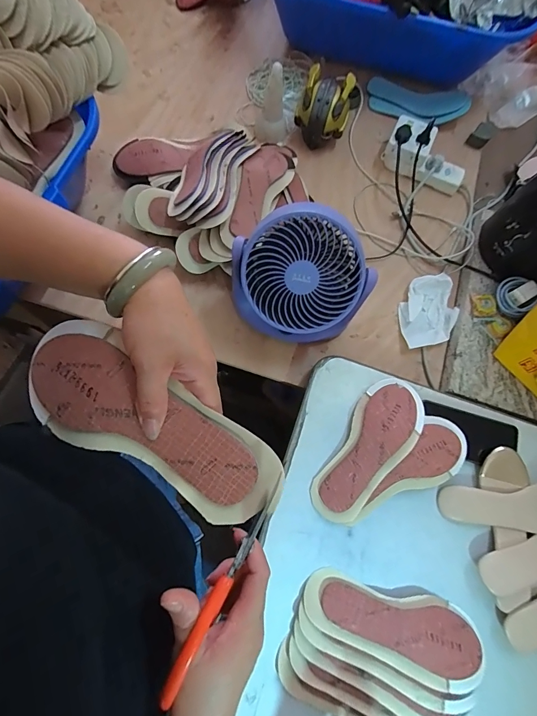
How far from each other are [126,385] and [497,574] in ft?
1.83

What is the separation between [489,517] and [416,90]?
93.0 cm

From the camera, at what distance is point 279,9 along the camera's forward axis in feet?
2.65

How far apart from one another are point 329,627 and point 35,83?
2.568 ft

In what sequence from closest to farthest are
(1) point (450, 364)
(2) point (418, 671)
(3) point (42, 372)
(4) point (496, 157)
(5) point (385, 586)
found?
(3) point (42, 372)
(2) point (418, 671)
(5) point (385, 586)
(1) point (450, 364)
(4) point (496, 157)

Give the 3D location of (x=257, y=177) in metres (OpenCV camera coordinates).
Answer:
(-0.020, -0.322, 0.640)

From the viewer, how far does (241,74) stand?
2.715 ft

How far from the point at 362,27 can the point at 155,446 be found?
0.93m

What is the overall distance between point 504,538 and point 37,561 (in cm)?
58.9

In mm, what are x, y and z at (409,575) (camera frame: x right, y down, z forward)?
(208, 321, 529)

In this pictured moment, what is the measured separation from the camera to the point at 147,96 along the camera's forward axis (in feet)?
2.58

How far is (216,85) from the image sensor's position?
0.82 meters

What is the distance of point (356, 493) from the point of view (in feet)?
1.73

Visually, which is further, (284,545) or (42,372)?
(284,545)

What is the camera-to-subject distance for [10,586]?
0.26m

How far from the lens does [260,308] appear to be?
0.54 m

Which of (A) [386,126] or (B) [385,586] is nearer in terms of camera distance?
(B) [385,586]

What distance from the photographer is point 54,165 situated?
55.1 centimetres

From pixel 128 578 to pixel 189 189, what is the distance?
573 mm

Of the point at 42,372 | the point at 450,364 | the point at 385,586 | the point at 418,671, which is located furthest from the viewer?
the point at 450,364

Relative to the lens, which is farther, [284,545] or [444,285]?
[444,285]

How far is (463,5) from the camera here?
2.336 ft

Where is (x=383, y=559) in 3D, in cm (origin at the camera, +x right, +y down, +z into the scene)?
(17.1, 29.8, 53.2)
